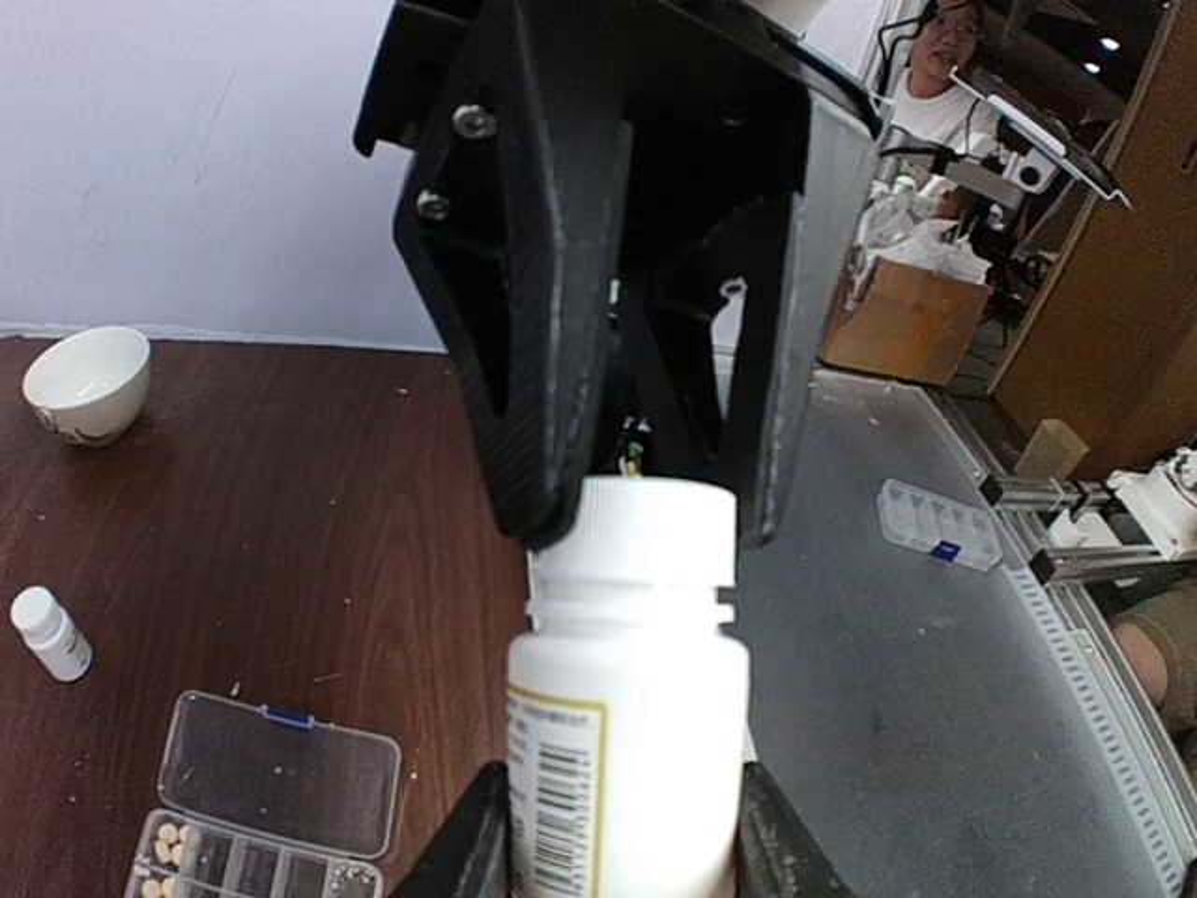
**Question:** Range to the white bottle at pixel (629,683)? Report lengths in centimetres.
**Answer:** 6.8 cm.

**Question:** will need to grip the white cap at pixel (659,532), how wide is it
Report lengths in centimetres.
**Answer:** 1.2 cm.

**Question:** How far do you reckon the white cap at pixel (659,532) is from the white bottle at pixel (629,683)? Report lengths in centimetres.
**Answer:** 1.8 cm.

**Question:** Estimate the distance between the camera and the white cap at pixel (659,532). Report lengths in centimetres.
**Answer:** 7.3 cm.

